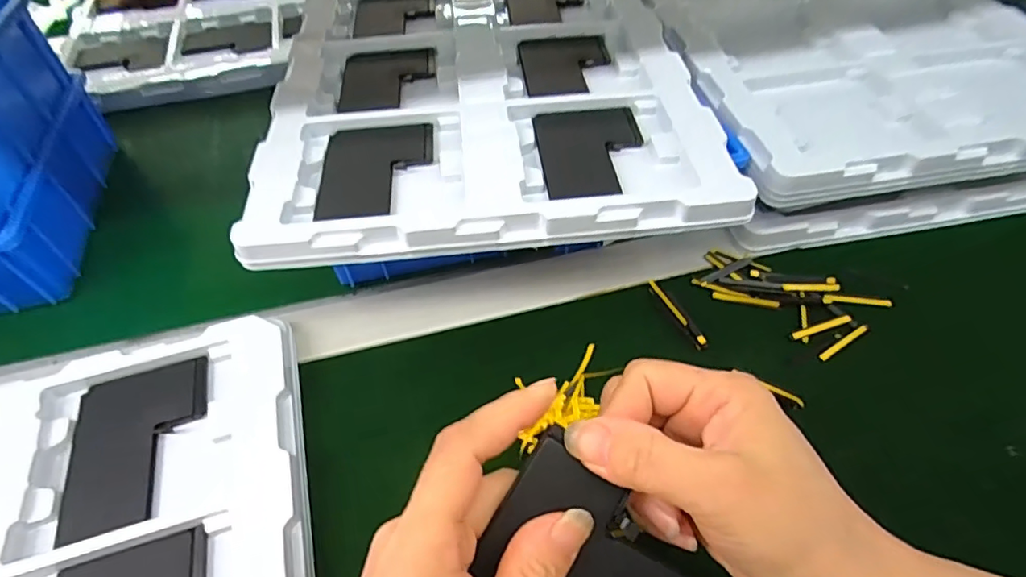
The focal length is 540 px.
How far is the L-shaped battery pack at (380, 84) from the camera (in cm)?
39.2
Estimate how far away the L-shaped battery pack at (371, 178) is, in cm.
32.6
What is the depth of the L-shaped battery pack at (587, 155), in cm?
33.3
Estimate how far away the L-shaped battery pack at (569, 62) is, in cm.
39.9
